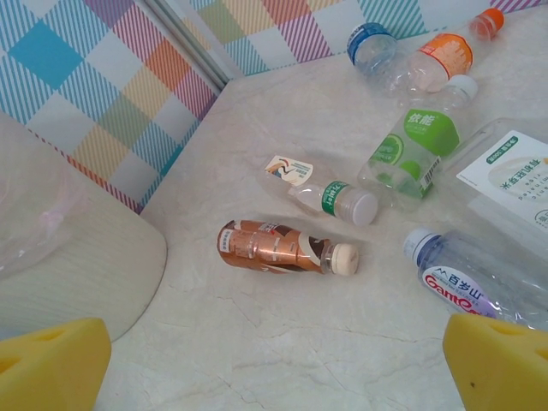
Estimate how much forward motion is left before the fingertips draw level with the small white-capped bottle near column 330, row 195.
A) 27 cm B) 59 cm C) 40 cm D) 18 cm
A
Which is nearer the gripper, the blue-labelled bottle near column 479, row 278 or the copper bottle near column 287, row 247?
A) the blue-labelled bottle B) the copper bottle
A
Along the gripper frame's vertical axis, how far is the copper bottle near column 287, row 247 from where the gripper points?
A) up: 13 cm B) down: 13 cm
B
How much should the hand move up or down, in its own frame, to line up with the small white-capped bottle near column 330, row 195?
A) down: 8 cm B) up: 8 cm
A
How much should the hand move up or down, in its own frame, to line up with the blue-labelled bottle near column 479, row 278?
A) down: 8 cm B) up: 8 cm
A
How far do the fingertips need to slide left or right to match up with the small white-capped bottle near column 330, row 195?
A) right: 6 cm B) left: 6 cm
A
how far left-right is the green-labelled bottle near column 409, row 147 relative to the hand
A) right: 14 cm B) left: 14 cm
A
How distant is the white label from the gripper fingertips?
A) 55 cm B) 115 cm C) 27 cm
C
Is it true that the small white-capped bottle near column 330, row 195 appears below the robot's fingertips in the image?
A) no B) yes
A
